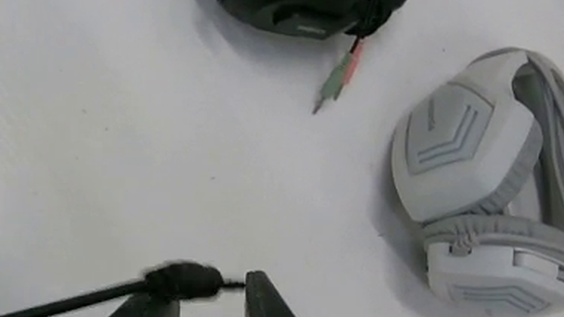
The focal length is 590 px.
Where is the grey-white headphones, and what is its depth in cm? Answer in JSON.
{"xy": [493, 157], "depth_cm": 35.0}
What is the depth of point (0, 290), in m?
0.297
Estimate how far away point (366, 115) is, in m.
0.425
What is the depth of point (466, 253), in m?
0.350
